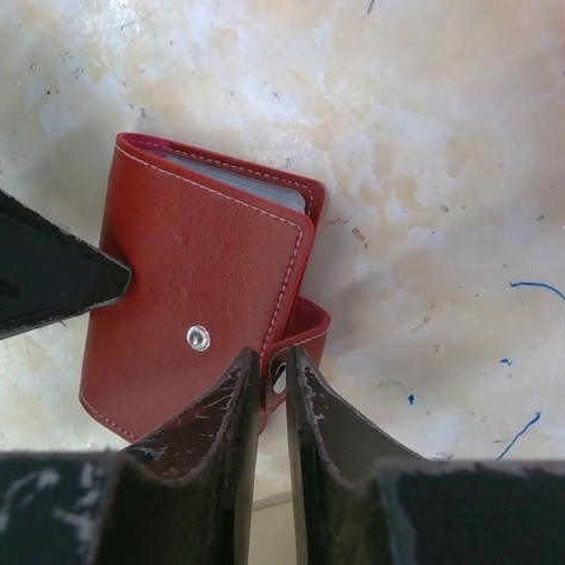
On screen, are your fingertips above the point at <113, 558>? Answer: yes
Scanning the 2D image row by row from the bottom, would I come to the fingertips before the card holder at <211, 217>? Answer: yes
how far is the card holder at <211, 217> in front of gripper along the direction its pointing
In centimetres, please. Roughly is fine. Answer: approximately 3 centimetres
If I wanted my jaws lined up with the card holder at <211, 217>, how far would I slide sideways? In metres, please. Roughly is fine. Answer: left 0.02 metres
